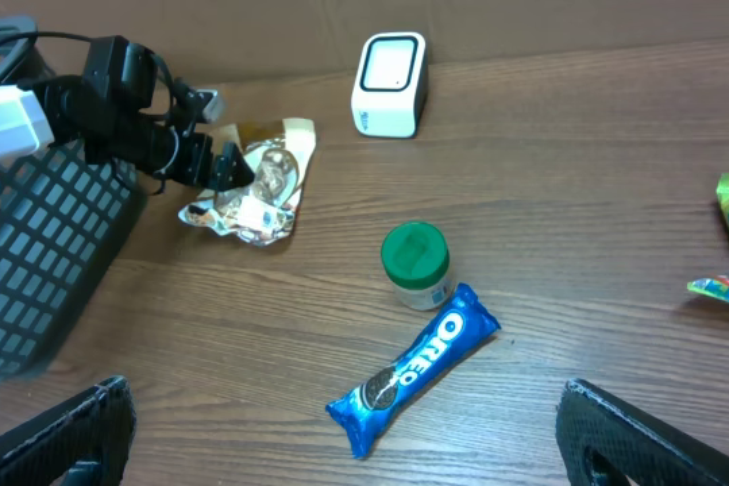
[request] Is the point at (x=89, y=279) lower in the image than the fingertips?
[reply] no
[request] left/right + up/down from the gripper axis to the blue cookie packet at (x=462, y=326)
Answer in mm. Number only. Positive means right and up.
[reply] (114, -180)
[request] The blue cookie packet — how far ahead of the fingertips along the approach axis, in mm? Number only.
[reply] 281
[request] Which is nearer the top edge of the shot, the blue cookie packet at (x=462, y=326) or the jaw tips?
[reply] the blue cookie packet at (x=462, y=326)
